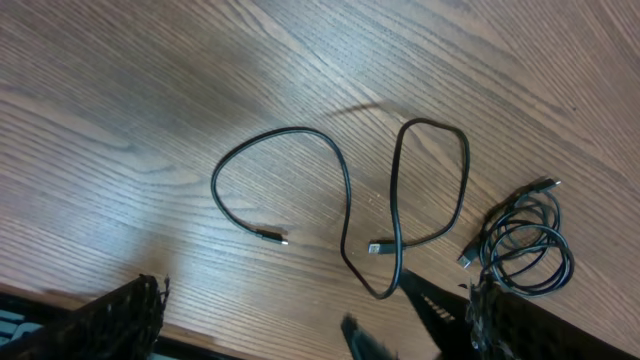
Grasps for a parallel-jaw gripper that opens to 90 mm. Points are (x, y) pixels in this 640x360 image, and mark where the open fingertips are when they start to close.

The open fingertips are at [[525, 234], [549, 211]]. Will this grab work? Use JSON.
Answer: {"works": true}

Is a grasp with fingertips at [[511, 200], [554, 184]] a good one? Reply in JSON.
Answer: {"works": false, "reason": "misses"}

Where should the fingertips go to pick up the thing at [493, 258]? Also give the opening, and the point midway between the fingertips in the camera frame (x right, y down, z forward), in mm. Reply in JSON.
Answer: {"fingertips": [[530, 239], [551, 216]], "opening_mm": 36, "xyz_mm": [269, 59, 394]}

